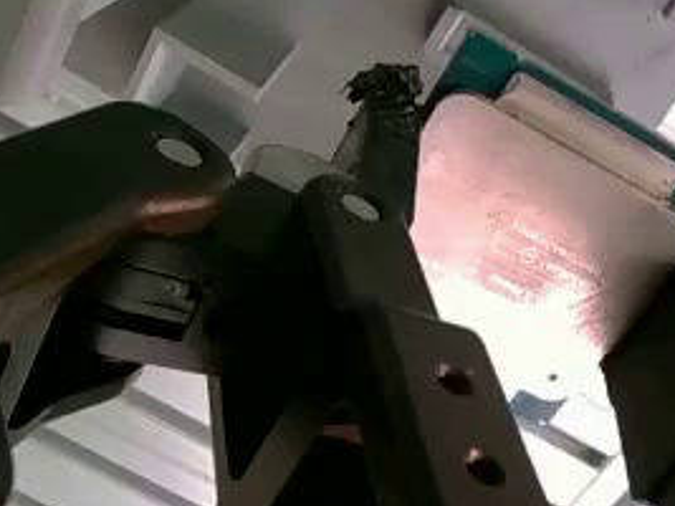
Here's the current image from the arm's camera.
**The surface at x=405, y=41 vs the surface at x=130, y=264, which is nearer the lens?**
The surface at x=130, y=264.

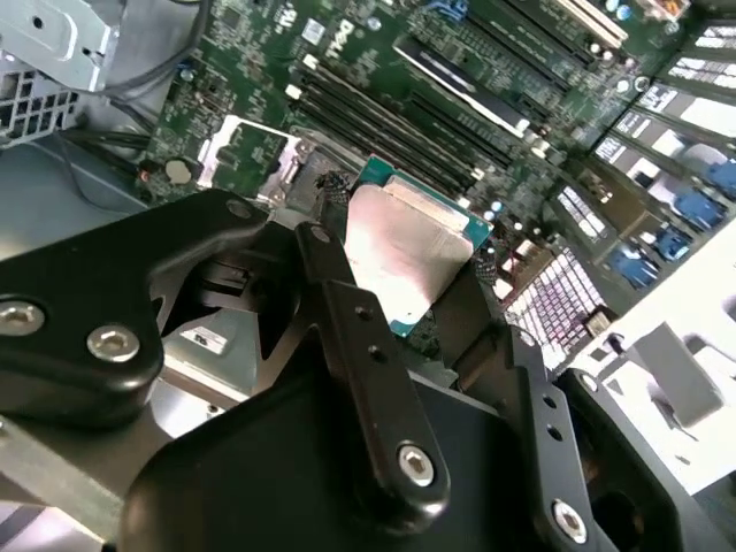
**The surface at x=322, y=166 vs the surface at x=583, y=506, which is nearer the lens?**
The surface at x=583, y=506.

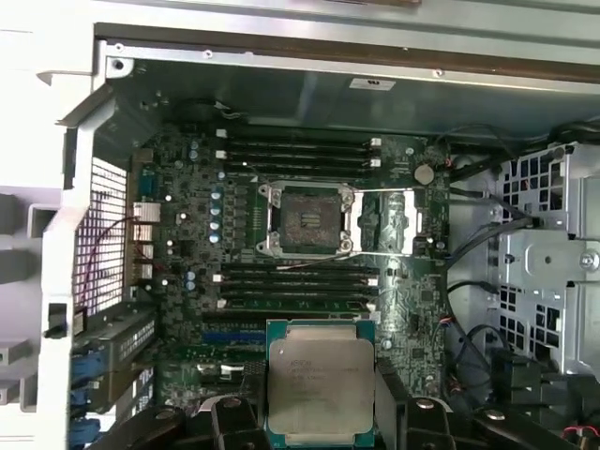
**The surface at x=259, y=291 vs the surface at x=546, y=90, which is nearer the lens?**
The surface at x=546, y=90.

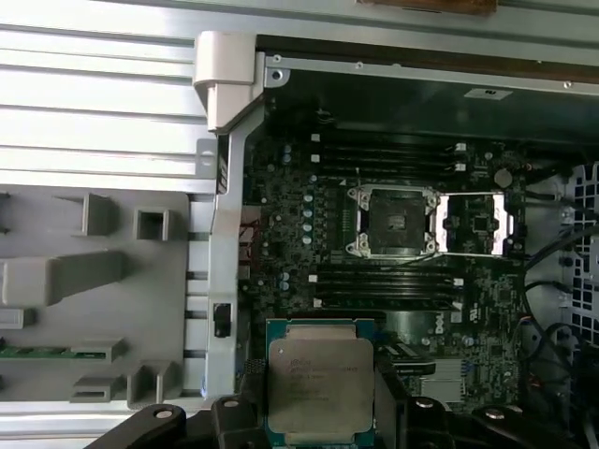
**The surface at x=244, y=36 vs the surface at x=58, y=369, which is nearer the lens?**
The surface at x=244, y=36.

